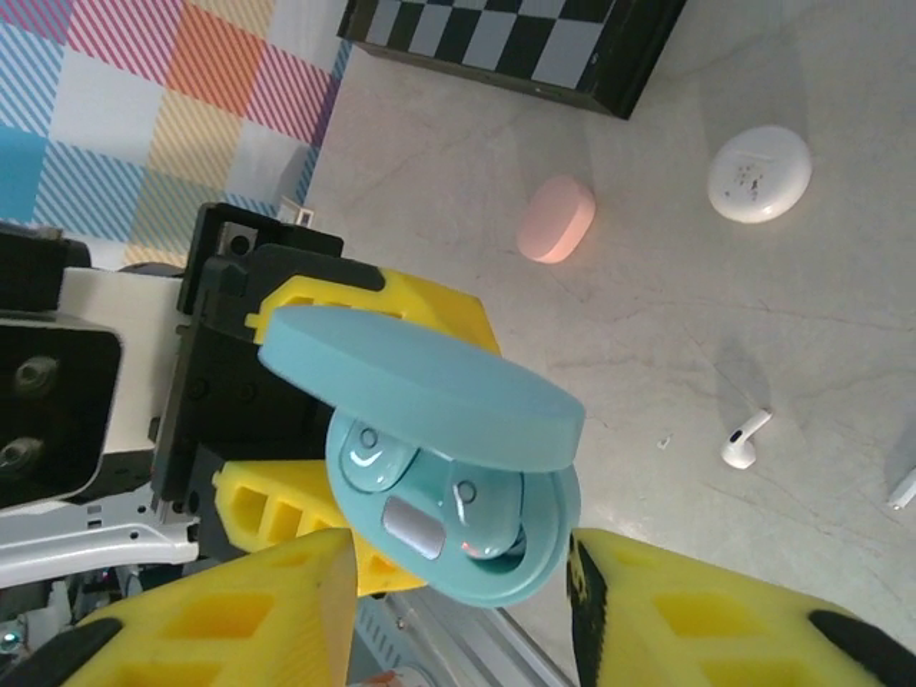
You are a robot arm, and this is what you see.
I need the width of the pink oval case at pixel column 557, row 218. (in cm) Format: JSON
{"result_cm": 4.3}
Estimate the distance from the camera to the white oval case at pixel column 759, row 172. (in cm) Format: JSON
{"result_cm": 28.4}
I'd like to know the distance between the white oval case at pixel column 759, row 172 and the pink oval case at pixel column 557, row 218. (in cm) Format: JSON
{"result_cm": 12.2}
